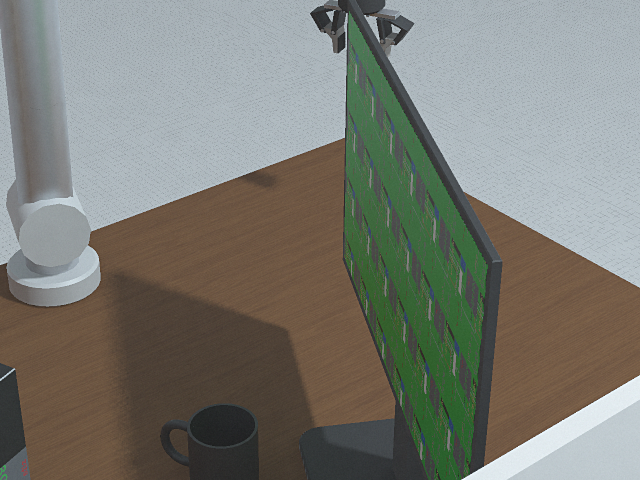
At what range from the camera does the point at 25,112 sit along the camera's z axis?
62.33 inches

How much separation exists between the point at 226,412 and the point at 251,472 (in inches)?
2.76

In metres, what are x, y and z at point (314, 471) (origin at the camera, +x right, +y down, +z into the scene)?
(-0.006, 0.245, 1.423)

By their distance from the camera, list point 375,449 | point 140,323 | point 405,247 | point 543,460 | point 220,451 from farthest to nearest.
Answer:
point 140,323 → point 375,449 → point 220,451 → point 405,247 → point 543,460

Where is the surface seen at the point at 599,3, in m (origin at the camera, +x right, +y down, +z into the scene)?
(1.021, -0.864, 4.918)

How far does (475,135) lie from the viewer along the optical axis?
400.2cm

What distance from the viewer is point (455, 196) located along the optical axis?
3.423ft

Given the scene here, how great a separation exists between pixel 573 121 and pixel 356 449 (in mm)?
2794

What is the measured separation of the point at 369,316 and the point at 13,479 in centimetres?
40.0

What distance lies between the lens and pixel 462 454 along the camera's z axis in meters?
1.09

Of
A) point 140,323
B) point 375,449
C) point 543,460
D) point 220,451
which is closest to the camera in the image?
point 543,460

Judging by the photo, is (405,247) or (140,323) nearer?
(405,247)

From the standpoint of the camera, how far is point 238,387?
1.56 meters

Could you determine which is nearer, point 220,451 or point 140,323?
point 220,451

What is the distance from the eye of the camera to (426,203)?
3.725 feet

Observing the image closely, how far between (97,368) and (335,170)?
0.57m

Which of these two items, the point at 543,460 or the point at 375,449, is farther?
the point at 375,449

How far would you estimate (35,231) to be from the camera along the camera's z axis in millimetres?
1644

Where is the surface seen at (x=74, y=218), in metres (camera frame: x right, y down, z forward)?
(-0.302, -0.026, 1.654)

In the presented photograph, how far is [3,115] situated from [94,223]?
73.8 centimetres

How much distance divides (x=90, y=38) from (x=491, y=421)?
336.5cm

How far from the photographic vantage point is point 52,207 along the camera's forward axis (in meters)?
1.64

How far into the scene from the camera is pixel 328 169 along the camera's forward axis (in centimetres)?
201.8
